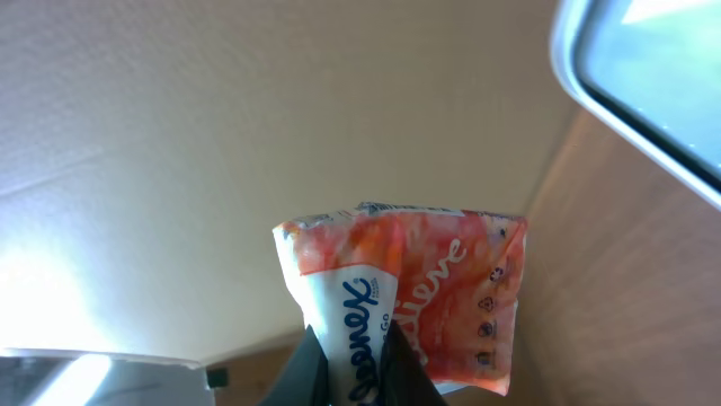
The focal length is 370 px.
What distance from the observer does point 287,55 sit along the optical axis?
0.20m

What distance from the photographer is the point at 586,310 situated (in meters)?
0.41

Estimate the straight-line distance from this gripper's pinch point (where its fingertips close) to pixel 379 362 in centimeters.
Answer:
2.4

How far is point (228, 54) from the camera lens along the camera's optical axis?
0.18 m

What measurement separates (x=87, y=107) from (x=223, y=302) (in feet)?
1.34

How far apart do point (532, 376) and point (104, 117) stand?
2.825 ft

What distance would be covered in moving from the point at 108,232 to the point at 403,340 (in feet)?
1.04

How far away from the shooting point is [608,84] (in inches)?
4.98

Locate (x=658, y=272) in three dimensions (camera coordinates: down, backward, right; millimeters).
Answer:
(51, -261, 217)

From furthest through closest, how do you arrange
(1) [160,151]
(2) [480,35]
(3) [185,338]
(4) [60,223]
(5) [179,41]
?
(3) [185,338] > (4) [60,223] > (1) [160,151] > (2) [480,35] > (5) [179,41]

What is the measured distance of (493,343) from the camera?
0.10m

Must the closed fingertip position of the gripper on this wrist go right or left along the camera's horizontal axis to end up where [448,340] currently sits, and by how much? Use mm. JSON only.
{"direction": "right", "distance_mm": 25}

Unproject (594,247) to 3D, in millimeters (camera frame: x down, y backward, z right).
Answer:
(43, -343, 225)

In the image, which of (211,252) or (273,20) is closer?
(273,20)

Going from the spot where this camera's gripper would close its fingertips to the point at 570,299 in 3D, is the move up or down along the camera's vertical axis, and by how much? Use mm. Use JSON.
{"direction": "down", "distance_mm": 83}

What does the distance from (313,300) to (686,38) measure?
117mm

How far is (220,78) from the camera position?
7.77 inches

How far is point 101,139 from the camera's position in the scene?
0.701ft

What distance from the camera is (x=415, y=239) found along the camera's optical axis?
88 millimetres

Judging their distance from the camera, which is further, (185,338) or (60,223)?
(185,338)

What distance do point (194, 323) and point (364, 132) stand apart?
0.50 m

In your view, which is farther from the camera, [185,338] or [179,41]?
[185,338]

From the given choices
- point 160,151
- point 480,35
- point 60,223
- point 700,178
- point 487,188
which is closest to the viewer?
point 700,178

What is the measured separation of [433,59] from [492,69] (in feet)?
0.16

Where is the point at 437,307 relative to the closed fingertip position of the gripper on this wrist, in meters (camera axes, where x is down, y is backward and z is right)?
(-0.007, 0.000, 0.021)

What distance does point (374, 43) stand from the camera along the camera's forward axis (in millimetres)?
202

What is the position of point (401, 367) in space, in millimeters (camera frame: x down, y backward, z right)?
(30, -67, 8)
